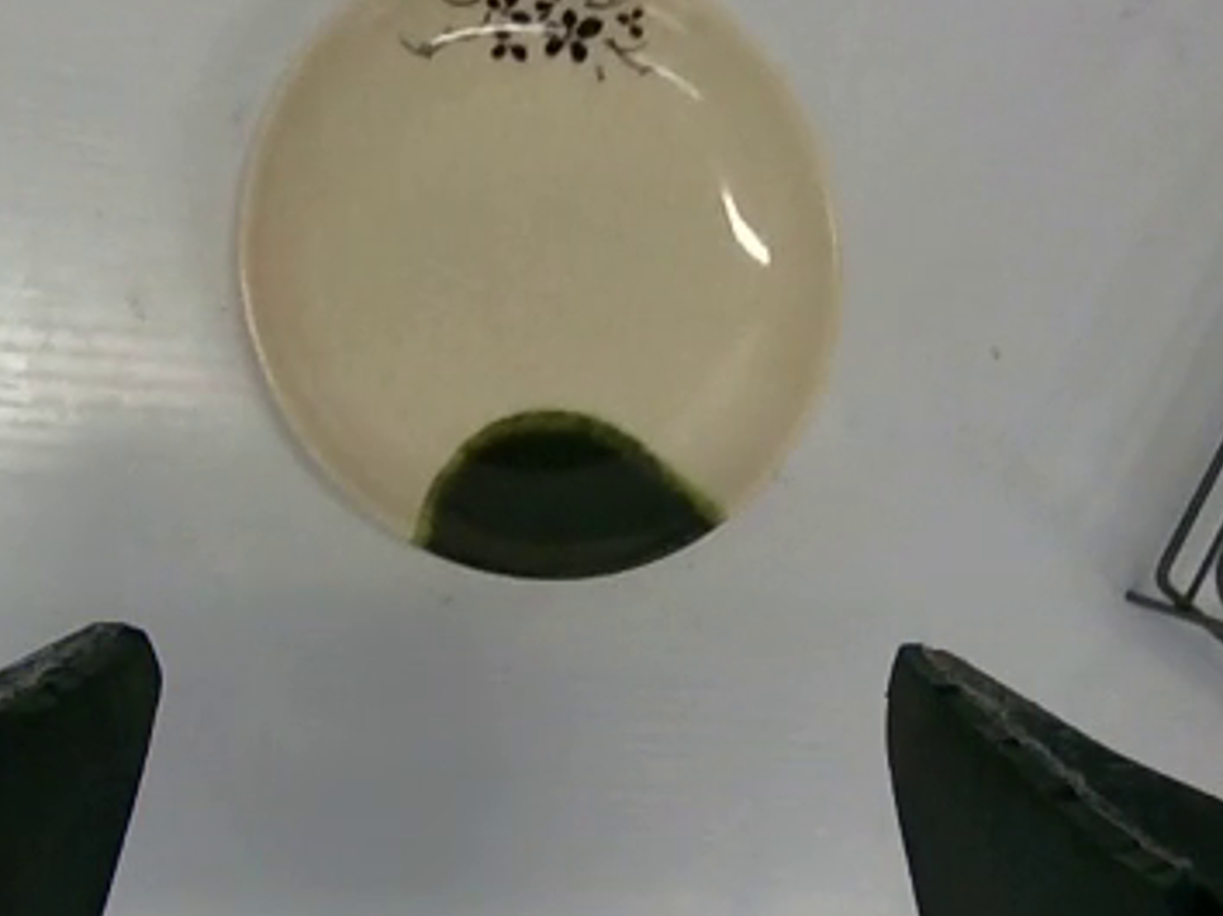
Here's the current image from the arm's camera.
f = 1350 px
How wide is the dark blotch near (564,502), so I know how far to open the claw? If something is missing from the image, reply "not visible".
1.6 inches
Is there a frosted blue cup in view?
no
